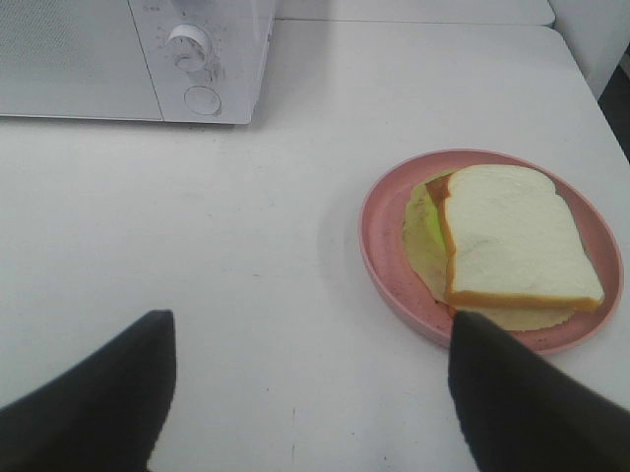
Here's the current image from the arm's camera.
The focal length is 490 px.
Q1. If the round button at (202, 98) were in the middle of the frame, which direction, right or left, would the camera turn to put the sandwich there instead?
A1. right

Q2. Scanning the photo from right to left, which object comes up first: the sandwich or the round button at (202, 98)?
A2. the sandwich

